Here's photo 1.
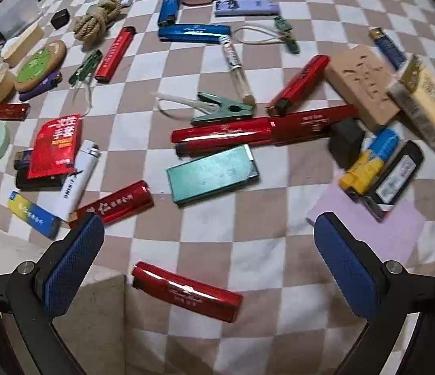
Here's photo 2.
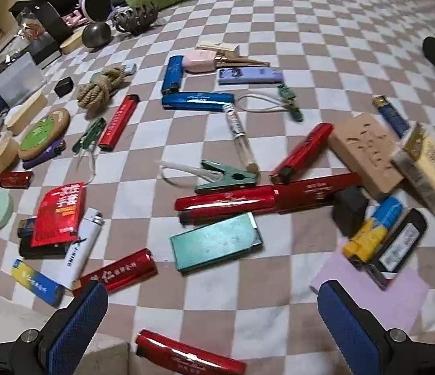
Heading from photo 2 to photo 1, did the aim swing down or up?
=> Down.
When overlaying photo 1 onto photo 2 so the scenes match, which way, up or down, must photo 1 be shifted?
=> Down.
